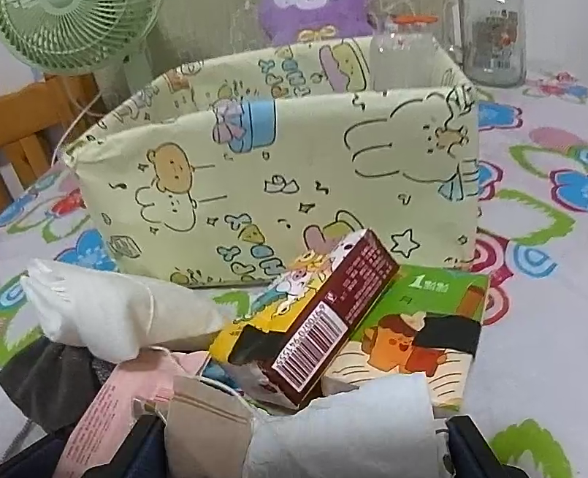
Q1. farther from camera: the point at <426, 134> than the point at <462, 470>?
A1. Yes.

Q2. farther from camera: the point at <511, 364> than the point at <528, 69>?
A2. No.

Q3. farther from camera: the point at <422, 449> than the point at <31, 142>?
A3. No.

